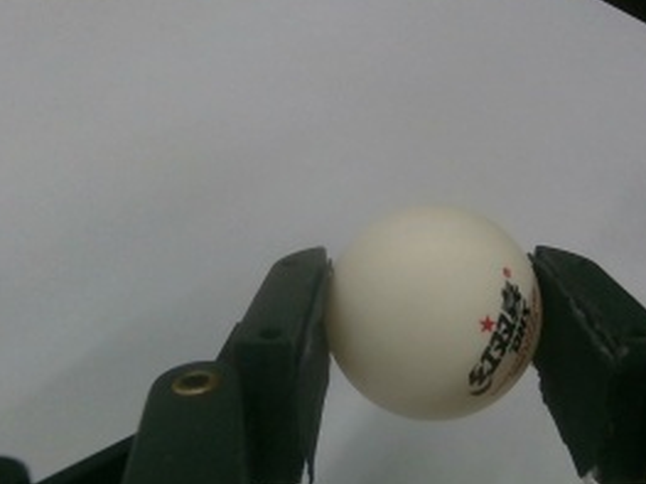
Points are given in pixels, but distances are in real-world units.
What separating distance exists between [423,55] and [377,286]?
0.244 metres

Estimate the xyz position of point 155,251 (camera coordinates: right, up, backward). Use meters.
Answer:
(-0.057, -0.004, -0.190)

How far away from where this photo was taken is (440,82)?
27.5cm

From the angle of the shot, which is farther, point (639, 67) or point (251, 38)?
point (639, 67)

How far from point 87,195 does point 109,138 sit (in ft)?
0.100

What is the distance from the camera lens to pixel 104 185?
206 millimetres

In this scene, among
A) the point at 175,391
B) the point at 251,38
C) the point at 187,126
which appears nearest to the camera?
the point at 175,391

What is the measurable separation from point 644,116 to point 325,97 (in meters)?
0.178

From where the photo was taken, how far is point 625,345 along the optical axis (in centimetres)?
6.4

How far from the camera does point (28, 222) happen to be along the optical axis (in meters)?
0.192

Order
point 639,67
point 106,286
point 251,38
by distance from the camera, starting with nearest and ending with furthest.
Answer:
point 106,286, point 251,38, point 639,67

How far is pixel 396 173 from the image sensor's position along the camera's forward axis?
0.748ft

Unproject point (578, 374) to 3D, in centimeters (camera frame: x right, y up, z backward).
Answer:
(3.7, -1.9, -7.3)

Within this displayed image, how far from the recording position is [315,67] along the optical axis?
0.881ft

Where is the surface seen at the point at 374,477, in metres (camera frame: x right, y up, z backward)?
(0.015, -0.067, -0.149)

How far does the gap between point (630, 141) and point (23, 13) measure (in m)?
0.302

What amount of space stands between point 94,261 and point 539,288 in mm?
151

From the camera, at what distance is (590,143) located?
25.8cm

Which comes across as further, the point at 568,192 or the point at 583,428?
the point at 568,192

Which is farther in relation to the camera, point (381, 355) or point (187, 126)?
point (187, 126)

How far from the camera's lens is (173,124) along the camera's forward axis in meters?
0.231

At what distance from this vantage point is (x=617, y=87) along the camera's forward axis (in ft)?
0.965
